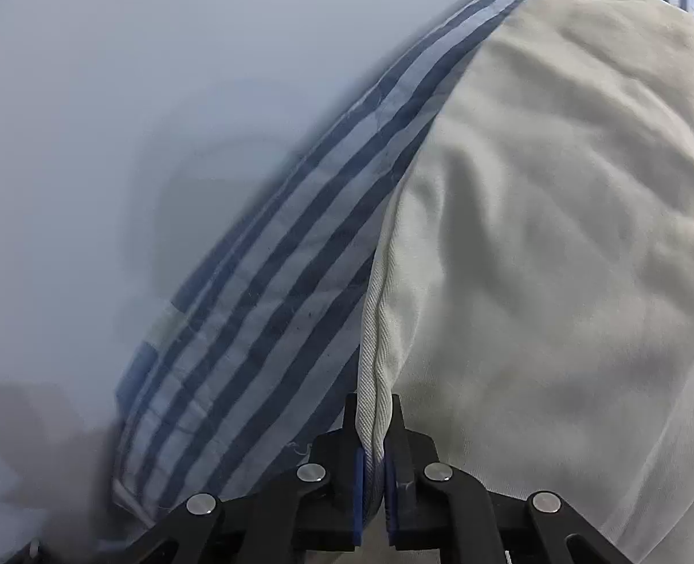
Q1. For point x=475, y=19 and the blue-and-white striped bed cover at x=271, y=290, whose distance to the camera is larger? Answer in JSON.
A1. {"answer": "point x=475, y=19"}

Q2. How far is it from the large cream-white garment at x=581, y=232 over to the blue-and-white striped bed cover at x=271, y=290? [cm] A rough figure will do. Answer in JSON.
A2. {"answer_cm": 16}

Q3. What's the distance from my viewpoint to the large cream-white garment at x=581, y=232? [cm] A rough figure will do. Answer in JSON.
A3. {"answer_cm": 14}

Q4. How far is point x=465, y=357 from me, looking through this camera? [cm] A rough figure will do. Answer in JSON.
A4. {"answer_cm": 13}

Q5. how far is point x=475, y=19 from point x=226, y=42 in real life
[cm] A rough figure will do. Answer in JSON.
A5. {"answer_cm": 19}

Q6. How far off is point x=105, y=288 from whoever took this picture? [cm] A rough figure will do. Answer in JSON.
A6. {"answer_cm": 21}

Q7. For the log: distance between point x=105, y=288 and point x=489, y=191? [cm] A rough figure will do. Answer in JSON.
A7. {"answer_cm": 25}

